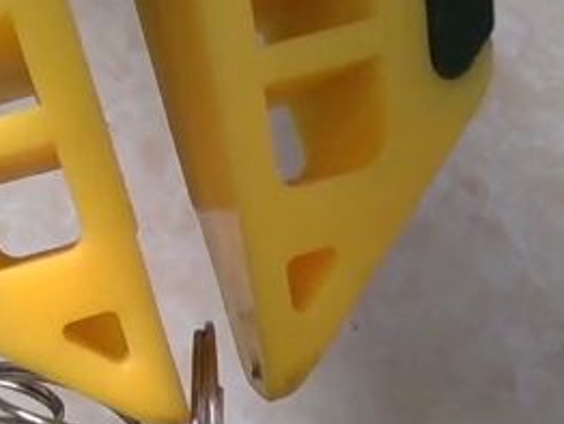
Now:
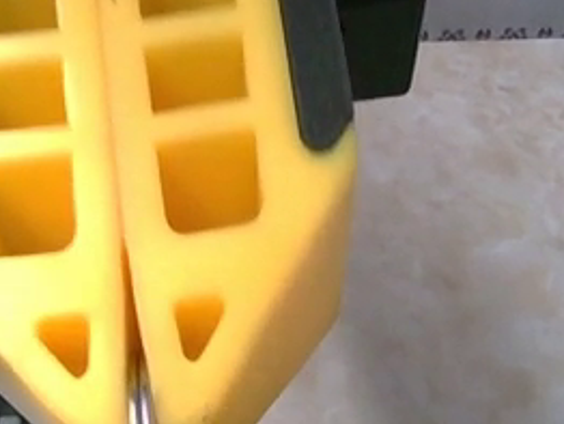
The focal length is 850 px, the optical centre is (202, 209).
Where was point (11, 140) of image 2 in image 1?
moved
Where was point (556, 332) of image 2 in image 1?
hidden
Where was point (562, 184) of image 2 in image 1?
out of view
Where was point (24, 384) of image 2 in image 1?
moved
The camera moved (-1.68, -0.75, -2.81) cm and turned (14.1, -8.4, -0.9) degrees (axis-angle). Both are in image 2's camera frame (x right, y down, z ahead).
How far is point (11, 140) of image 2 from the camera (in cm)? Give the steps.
Match in image 1: it moved, so can't triangulate
Estimated depth ≈ 8.8 cm
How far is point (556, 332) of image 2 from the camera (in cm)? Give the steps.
Match in image 1: hidden, so can't triangulate
Estimated depth ≈ 47.1 cm
